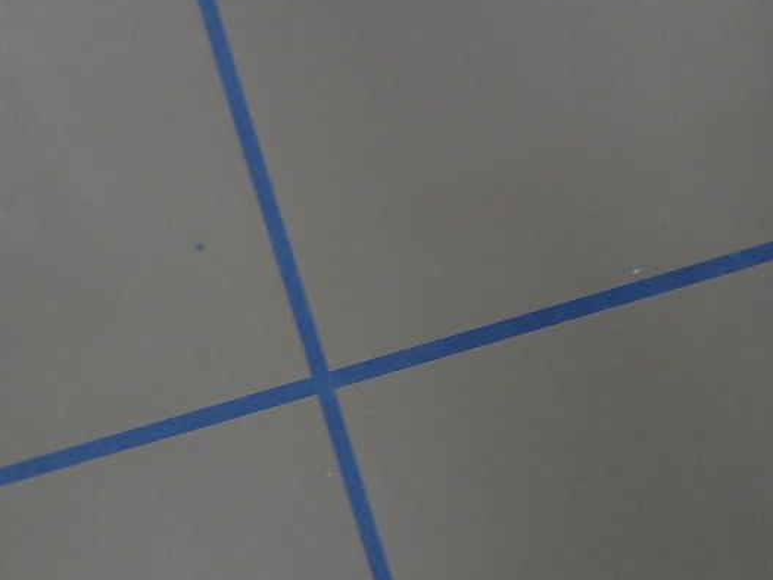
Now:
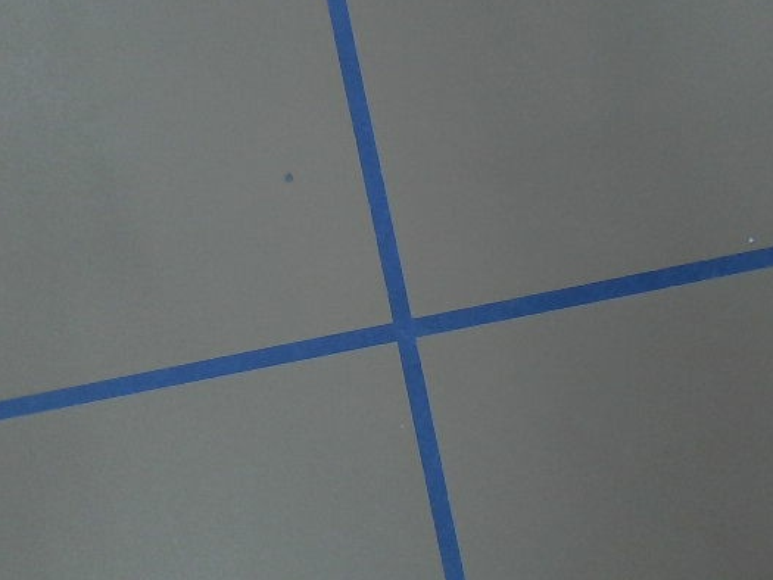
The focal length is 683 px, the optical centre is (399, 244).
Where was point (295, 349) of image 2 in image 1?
[221, 410]
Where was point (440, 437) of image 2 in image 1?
[366, 482]
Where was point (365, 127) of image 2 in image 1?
[270, 194]
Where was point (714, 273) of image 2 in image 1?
[607, 304]
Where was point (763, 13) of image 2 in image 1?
[629, 59]
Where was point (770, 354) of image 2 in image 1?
[665, 375]
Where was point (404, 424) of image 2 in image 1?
[330, 472]
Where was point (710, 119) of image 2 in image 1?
[589, 161]
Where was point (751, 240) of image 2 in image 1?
[638, 270]
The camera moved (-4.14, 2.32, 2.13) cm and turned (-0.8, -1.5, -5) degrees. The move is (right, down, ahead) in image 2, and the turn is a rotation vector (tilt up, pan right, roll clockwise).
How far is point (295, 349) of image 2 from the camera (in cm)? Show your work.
Same point in image 1: (221, 410)
Lens distortion: small
Corrected for the turn = (221, 410) rotated by (0.8, 1.5, 5) degrees = (227, 384)
Disparity in x = 227 - 295 = -68 px
Pixels from centre = 227 - 399 = -172 px
Depth = (focal length * move right - pixels from centre * move ahead) / disparity = (683 * (-4.14) - (-172) * 2.13) / (-68) = (-2827.62 - (-366.36)) / (-68) = -2461.26 / (-68) = 36.2 cm
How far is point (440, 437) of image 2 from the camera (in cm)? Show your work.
Same point in image 1: (366, 482)
Lens distortion: small
Corrected for the turn = (366, 482) rotated by (0.8, 1.5, 5) degrees = (364, 468)
Disparity in x = 364 - 440 = -76 px
Pixels from centre = 364 - 399 = -35 px
Depth = (focal length * move right - pixels from centre * move ahead) / disparity = (683 * (-4.14) - (-35) * 2.13) / (-76) = (-2827.62 - (-74.55)) / (-76) = -2753.07 / (-76) = 36.2 cm
